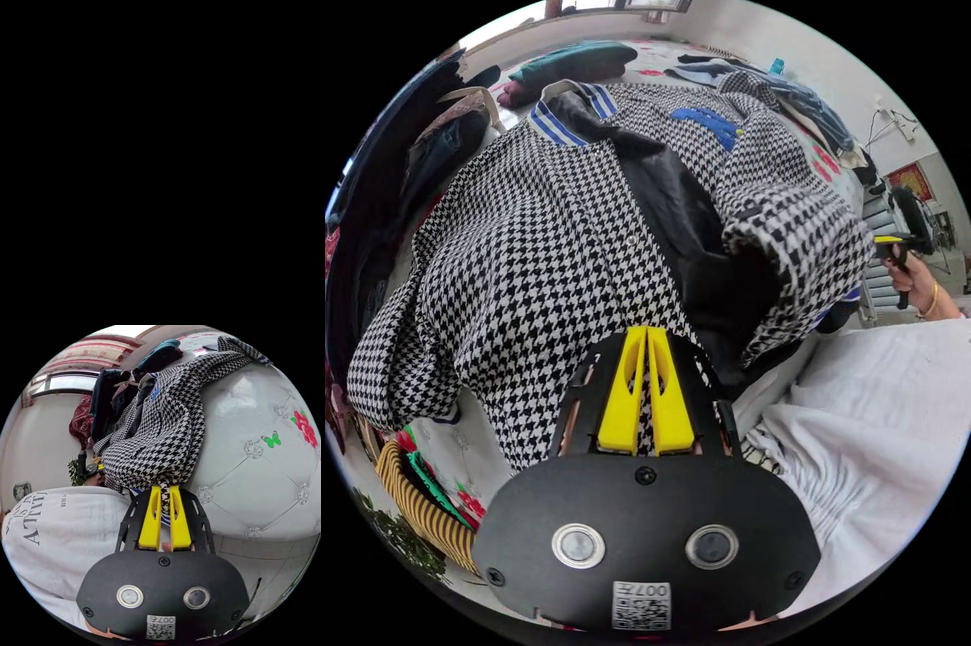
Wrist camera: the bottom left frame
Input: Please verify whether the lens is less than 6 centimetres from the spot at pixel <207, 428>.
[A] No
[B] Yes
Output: [A] No
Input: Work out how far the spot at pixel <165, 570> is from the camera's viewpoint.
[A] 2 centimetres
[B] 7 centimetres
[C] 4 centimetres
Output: [C] 4 centimetres
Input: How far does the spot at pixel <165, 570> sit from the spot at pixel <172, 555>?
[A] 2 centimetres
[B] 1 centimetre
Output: [B] 1 centimetre
